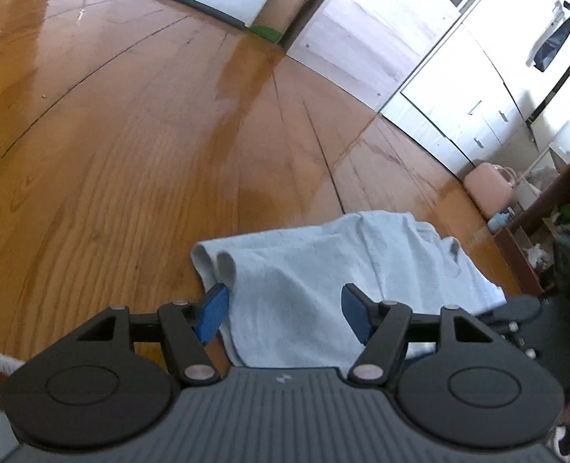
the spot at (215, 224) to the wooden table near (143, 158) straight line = 8.6 cm
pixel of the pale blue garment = (317, 277)
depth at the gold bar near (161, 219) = can't see any gold bar
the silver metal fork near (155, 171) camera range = no silver metal fork visible
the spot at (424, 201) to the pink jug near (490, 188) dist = 85.7 cm
